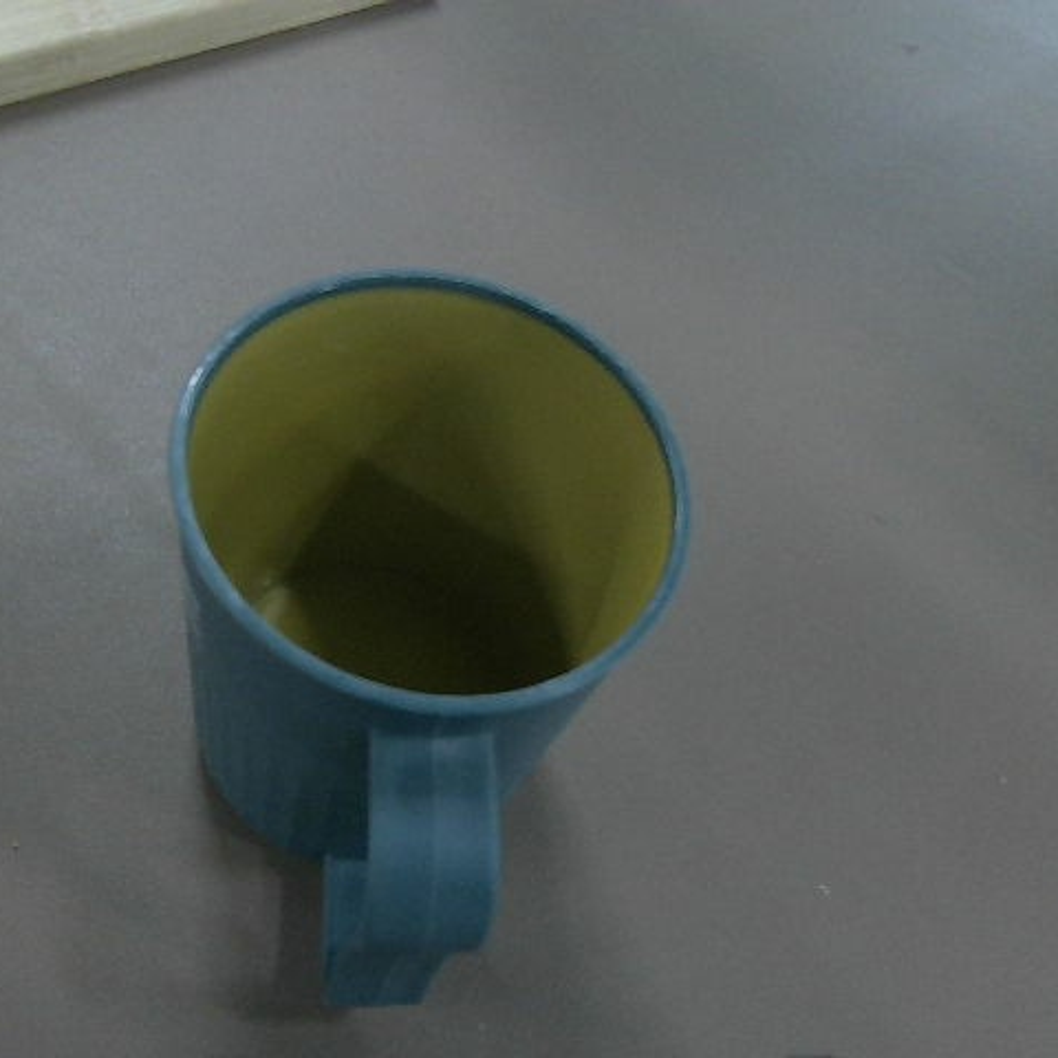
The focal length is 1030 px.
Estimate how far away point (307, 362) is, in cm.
18.5
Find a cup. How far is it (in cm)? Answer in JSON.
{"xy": [430, 494], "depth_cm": 22.4}
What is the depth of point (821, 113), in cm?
41.6
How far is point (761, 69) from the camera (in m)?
0.425
